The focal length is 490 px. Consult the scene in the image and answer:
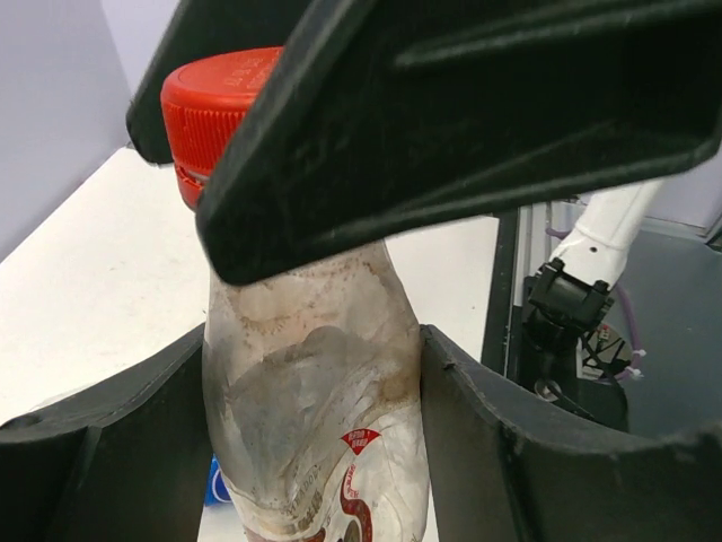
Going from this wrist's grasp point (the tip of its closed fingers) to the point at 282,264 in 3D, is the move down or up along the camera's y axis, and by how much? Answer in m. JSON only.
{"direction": "up", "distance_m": 0.020}

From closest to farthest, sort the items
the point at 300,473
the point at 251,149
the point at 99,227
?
the point at 251,149 → the point at 300,473 → the point at 99,227

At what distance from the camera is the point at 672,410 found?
578 mm

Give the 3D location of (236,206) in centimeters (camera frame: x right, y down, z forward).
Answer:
(-1.6, -0.8, 6.1)

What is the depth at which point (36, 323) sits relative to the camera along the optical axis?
2.057 feet

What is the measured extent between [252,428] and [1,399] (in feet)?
2.015

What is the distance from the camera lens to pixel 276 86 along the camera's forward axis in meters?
0.060

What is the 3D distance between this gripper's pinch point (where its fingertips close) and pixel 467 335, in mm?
520

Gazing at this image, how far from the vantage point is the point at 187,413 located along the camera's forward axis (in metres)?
0.109

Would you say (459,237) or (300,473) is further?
(459,237)

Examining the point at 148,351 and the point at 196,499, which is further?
the point at 148,351

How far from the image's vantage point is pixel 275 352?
0.100m

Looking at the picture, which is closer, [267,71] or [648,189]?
[267,71]

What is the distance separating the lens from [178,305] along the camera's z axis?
2.150ft

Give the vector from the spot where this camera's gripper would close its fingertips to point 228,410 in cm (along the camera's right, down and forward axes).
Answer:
(-1.7, 1.1, -4.5)

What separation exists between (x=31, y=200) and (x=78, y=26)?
28.6cm

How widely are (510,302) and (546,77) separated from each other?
640 millimetres

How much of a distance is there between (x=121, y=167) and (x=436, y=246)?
0.576 metres

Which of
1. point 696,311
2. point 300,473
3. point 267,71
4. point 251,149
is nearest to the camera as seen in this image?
point 251,149

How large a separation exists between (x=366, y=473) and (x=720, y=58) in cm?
10.3

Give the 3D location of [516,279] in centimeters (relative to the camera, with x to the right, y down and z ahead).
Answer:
(22.0, 1.2, 70.5)

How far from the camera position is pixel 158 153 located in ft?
0.376

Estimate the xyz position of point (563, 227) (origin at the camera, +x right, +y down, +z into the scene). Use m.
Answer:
(0.318, -0.068, 0.783)

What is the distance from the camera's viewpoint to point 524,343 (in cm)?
61.8

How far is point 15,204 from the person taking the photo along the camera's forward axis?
707 mm

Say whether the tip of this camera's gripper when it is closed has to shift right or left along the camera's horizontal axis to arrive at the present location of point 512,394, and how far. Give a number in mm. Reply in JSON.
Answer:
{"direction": "right", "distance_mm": 40}

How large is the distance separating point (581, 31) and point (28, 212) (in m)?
0.867
